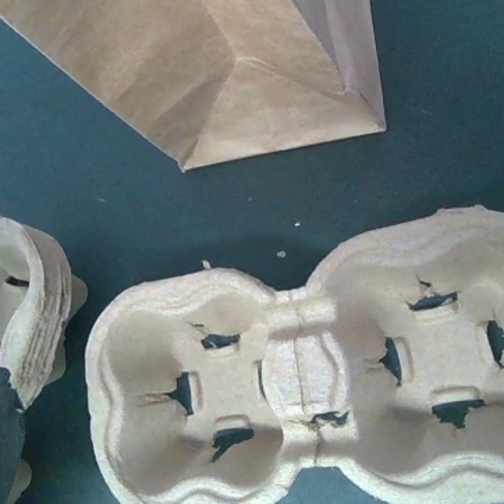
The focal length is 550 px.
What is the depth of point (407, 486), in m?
0.20
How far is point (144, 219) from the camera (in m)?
0.32
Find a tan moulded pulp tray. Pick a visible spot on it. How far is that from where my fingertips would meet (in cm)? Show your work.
Where the fingertips would meet: at (270, 402), depth ≈ 9.6 cm
Tan moulded pulp tray: at (386, 371), depth ≈ 24.2 cm
Forward = object depth − fingertip depth = 24.2 − 9.6 = 14.6 cm
Right of the fingertips ≈ 5.6 cm
Down from the fingertips ≈ 3.7 cm
Distance = √(forward² + right² + down²) = √(14.6² + 5.6² + 3.7²) = 16.1 cm
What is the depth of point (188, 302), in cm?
25.2
